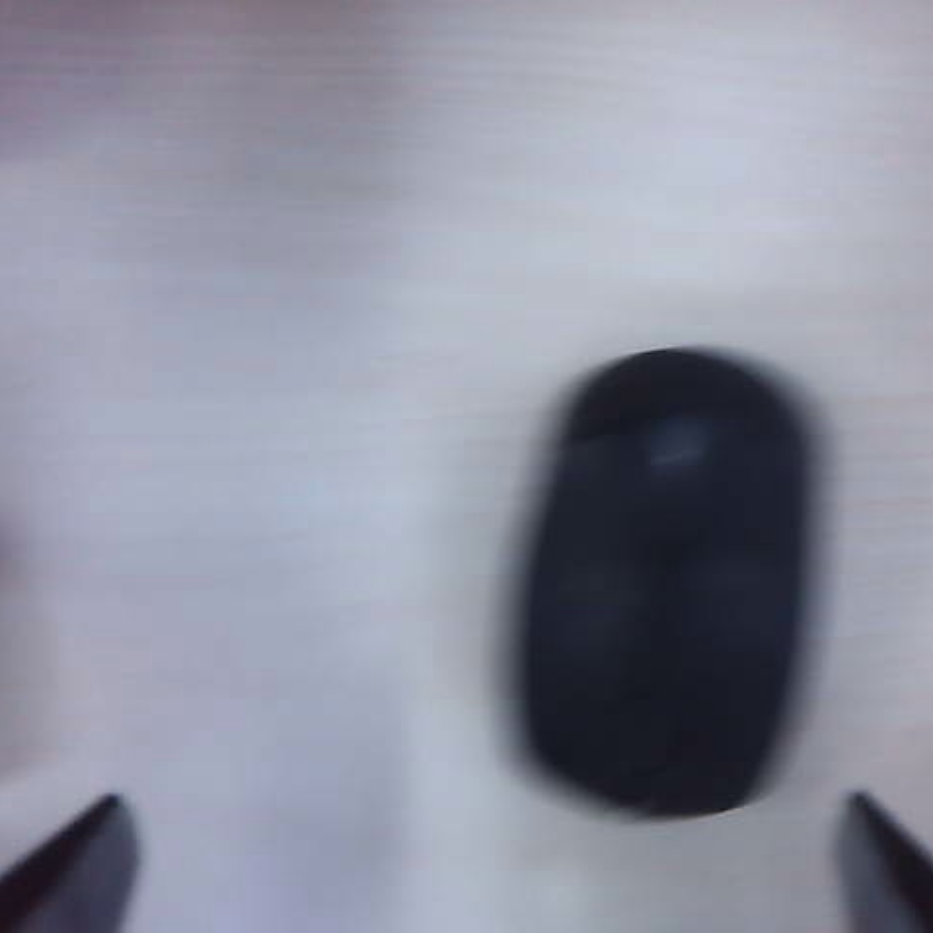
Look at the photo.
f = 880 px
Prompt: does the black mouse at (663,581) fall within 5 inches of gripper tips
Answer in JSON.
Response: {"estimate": true}

